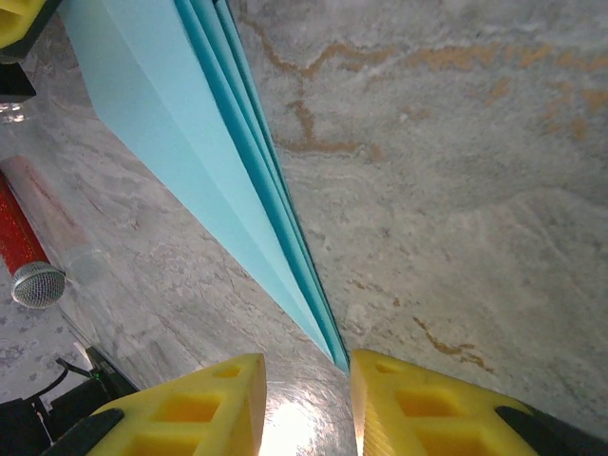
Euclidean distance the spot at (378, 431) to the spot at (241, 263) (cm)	6.7
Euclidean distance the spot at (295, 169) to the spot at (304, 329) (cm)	4.7
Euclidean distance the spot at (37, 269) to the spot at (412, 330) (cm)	46.2
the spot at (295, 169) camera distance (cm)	8.3
